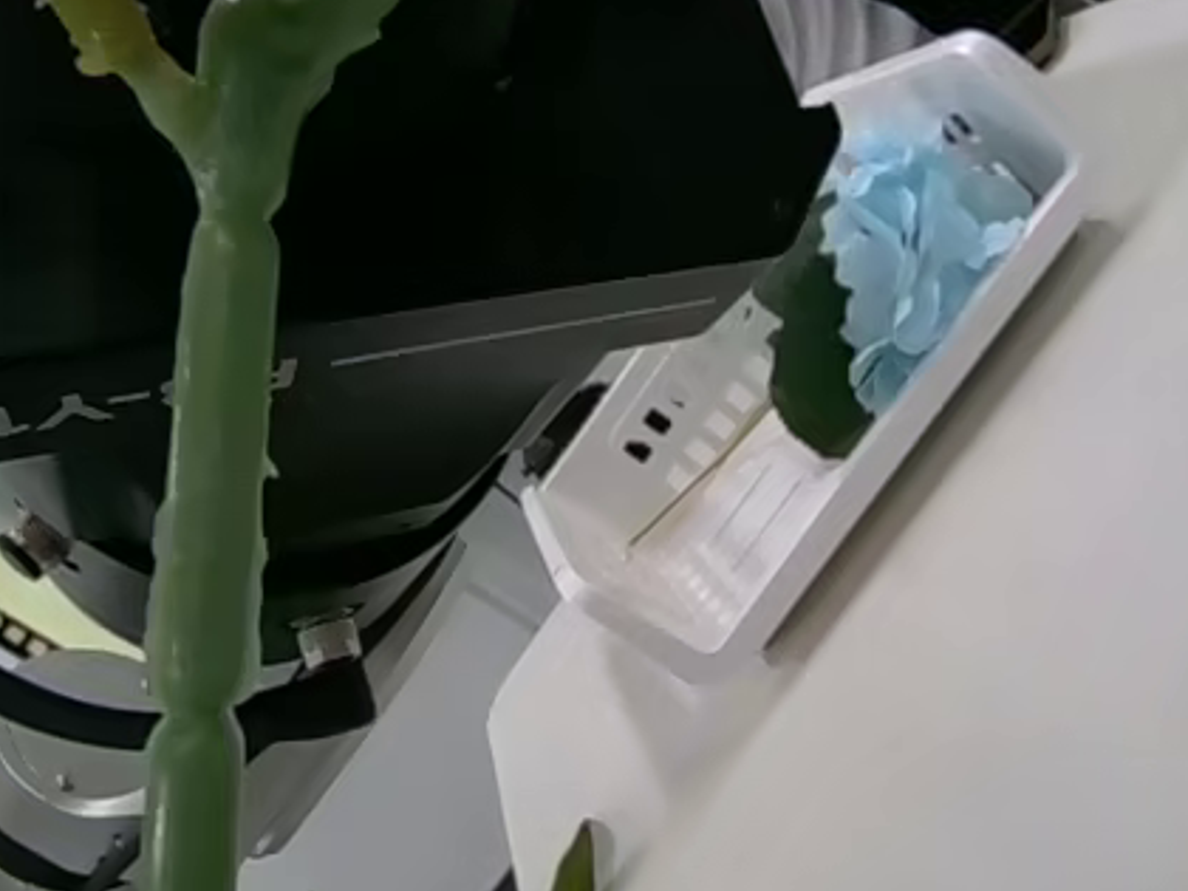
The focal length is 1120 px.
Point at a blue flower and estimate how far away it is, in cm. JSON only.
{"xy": [909, 233], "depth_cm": 58.0}
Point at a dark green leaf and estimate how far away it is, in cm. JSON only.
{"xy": [575, 886], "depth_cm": 63.9}
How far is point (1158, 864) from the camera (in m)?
0.34
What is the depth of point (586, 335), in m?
0.14
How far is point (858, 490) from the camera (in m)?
0.59
